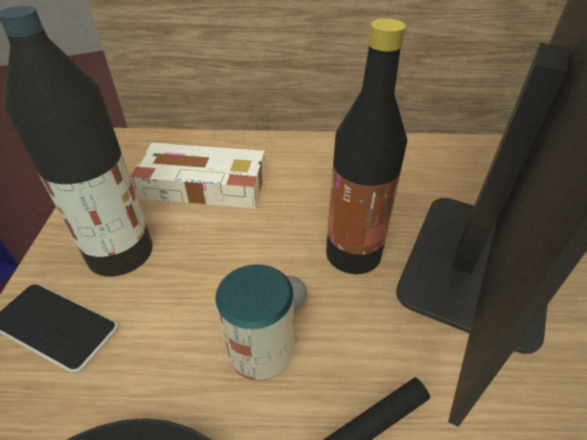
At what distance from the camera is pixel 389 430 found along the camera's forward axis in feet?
1.364

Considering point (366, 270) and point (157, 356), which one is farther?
point (366, 270)

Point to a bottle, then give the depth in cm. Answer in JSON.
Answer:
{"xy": [73, 147], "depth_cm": 41.7}

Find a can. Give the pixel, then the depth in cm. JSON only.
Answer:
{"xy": [257, 320], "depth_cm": 37.8}

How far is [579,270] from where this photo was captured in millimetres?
559

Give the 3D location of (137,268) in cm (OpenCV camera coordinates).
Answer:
(-20.6, 6.3, 56.1)

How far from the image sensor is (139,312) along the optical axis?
512 mm

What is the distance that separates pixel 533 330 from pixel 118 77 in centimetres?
83.2

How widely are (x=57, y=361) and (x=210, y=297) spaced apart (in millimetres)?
177

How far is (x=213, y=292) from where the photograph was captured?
534 millimetres

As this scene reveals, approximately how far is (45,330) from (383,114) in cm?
44.2

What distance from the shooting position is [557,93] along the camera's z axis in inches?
14.77

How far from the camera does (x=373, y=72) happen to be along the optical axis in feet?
1.277

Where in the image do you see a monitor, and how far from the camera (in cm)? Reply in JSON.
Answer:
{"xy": [527, 226], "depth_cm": 29.4}

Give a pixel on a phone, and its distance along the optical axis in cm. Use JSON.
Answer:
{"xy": [56, 328], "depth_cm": 48.8}

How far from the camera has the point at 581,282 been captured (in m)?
0.545

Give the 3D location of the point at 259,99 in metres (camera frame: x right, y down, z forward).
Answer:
(-0.070, -0.249, 0.875)

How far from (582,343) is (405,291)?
0.202 meters

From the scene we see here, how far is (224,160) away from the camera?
0.658 m

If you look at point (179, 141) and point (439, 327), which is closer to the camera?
point (439, 327)
